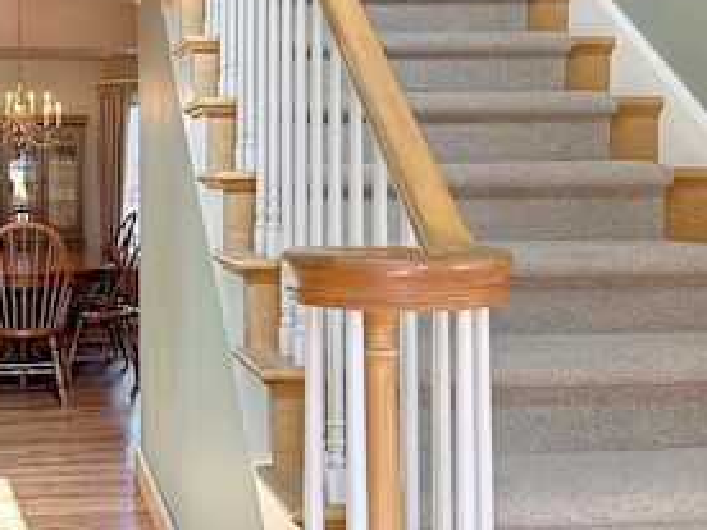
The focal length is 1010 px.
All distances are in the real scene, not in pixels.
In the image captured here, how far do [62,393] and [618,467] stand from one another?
164 inches

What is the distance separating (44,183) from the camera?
9.10 meters

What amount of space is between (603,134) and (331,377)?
59.9 inches

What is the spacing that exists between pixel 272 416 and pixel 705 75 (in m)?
1.60

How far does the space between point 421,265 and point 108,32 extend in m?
7.57

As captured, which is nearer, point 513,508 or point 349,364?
point 349,364

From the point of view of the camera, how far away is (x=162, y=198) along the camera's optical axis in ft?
11.5

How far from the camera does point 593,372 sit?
7.15 feet

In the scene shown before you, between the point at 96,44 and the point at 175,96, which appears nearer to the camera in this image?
the point at 175,96

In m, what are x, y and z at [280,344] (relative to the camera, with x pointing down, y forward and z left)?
(0.15, 2.00, 0.15)

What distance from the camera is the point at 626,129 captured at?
9.79ft

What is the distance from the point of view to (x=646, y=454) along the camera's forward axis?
2.21 metres

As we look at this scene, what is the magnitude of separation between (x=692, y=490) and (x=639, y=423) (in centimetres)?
27

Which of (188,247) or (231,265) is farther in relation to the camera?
(188,247)

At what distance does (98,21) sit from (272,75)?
6.68 meters

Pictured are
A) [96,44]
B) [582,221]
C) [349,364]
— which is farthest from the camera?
[96,44]

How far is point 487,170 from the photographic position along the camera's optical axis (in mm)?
2635

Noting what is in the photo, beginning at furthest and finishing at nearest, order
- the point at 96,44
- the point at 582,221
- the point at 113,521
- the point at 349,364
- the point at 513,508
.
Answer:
the point at 96,44 > the point at 113,521 > the point at 582,221 > the point at 513,508 > the point at 349,364

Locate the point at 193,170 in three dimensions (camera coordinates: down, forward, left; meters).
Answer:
(-0.25, 2.63, 0.42)

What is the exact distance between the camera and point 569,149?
9.76 feet

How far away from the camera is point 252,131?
224 centimetres

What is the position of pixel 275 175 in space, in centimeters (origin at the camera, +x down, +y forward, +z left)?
(-18, 205, 16)

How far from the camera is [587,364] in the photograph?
86.2 inches
